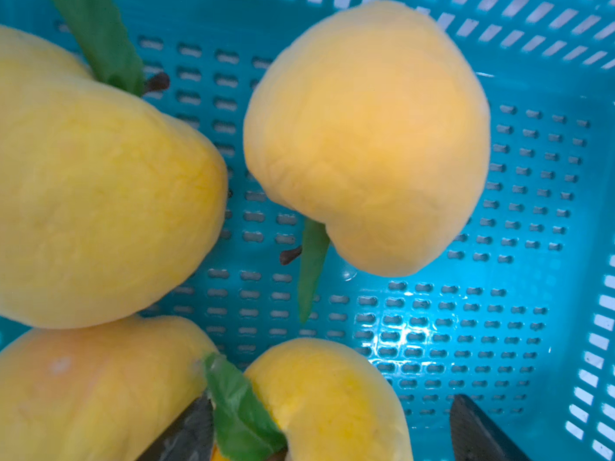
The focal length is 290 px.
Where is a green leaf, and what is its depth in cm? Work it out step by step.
Pixel: (83, 2)
Edge pixels: (79, 45), (121, 21)
Size in pixels = sqrt((121 - 79)^2 + (45 - 21)^2) = 48 px
Physical size ≈ 1.2 cm
Depth = focal length * physical size / size in pixels = 290 * 1.2 / 48 = 7.2 cm
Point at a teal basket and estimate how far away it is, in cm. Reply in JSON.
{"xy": [566, 318], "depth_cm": 16.5}
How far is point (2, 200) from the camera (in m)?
0.060
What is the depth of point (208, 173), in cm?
8.7
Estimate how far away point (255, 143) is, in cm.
7.8
